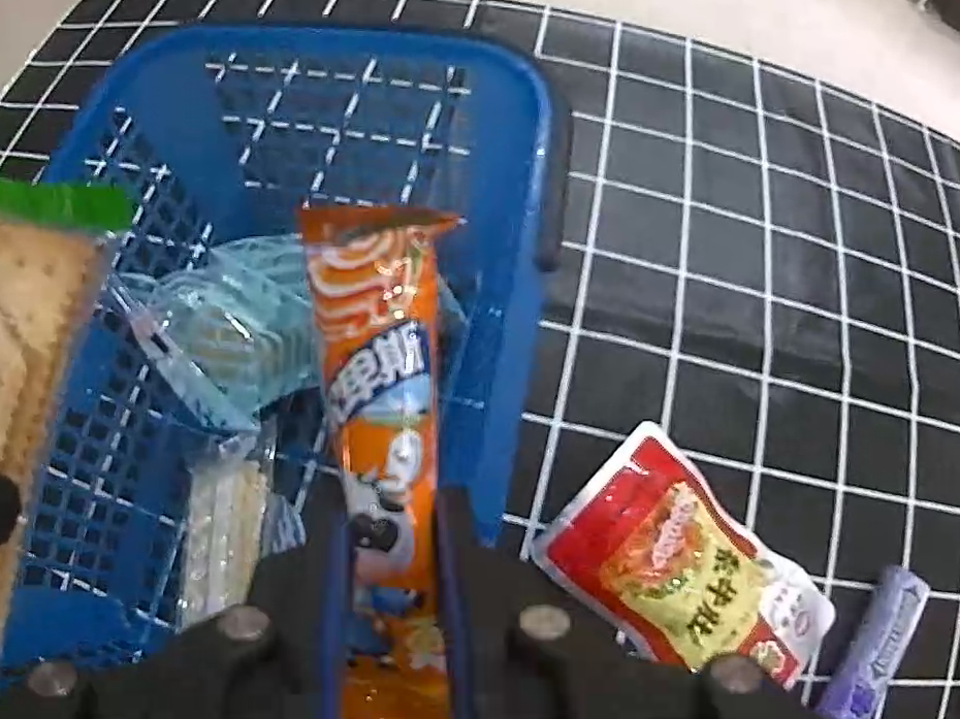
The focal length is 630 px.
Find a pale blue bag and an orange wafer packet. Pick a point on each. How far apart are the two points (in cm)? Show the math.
Pale blue bag: pixel (232, 308), depth: about 23.8 cm
Orange wafer packet: pixel (388, 401), depth: about 10.8 cm
Difference in the image plane: about 6.4 cm
Depth difference = 23.8 - 10.8 = 13.0 cm
Distance = sqrt(difference in the image plane^2 + depth difference^2) = sqrt(6.4^2 + 13.0^2) = 14.5 cm
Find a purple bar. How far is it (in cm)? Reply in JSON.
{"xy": [874, 649], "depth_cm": 19.4}
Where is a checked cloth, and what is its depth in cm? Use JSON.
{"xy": [854, 308], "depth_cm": 27.8}
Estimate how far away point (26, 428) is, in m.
0.12
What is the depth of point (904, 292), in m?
0.28
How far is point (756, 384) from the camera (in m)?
0.27
